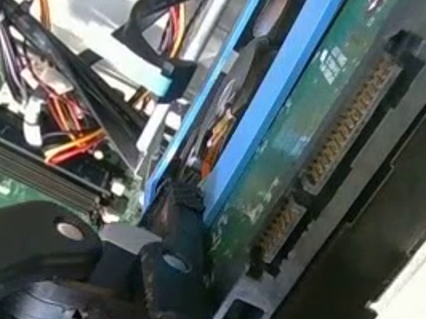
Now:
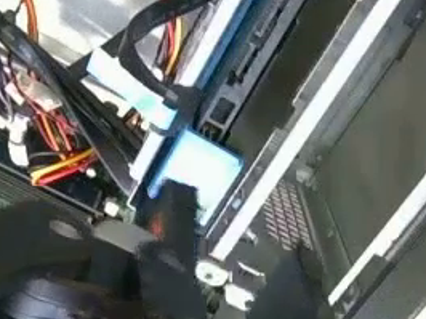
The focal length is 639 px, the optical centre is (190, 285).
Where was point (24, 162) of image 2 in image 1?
[38, 142]
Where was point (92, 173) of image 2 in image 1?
[99, 156]
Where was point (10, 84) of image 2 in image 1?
[25, 69]
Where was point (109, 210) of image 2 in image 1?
[116, 190]
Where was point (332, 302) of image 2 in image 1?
hidden
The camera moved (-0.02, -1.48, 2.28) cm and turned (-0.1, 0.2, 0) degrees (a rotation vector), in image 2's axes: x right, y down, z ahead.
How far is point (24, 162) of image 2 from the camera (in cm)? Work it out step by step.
Match in image 1: (38, 142)
Lens distortion: small
Corrected for the turn = (38, 142) rotated by (0.1, -0.2, 0) degrees = (36, 141)
Shift in y = 141 - 162 = -21 px
Pixels from centre = 141 - 285 = -144 px
Depth = (focal length * move down - pixels from centre * move ahead) / shift = (639 * (-1.48) - (-144) * 2.28) / (-21) = (-945.72 - (-328.32)) / (-21) = -617.4 / (-21) = 29.4 cm
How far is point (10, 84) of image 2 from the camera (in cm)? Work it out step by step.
Match in image 1: (25, 69)
Lens distortion: small
Corrected for the turn = (25, 69) rotated by (0.1, -0.2, 0) degrees = (23, 68)
Shift in y = 68 - 84 = -16 px
Pixels from centre = 68 - 285 = -217 px
Depth = (focal length * move down - pixels from centre * move ahead) / shift = (639 * (-1.48) - (-217) * 2.28) / (-16) = (-945.72 - (-494.76)) / (-16) = -450.96 / (-16) = 28.2 cm
